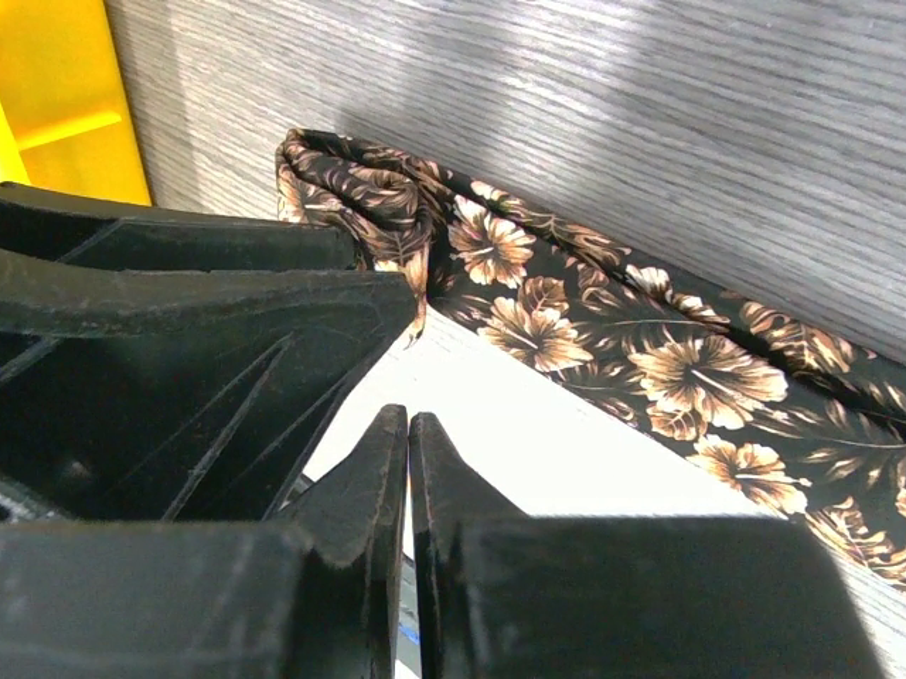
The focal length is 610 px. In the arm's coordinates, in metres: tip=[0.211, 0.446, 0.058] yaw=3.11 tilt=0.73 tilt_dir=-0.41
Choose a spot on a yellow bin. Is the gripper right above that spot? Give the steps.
Yellow bin: at (19, 53)
Going straight down, the gripper lands at: (508, 337)
Gap right in the image ≈ -0.163 m
Gap up in the image ≈ 0.065 m
Image right, in the arm's axes = (cos(yaw), sin(yaw)) = (cos(3.11), sin(3.11)) = (-1.000, 0.032)
Image up, in the arm's axes = (-sin(yaw), cos(yaw)) = (-0.032, -1.000)
Move = gap right * image right + gap up * image up = -0.163 * (-1.000, 0.032) + 0.065 * (-0.032, -1.000) = (0.161, -0.070) m
New position = tip + move = (0.211, 0.446) + (0.161, -0.070) = (0.372, 0.376) m
Distance to move = sqrt(0.161^2 + (-0.070)^2) = 0.176 m
Lined up (within 0.02 m)? 0.176 >= 0.02, so no
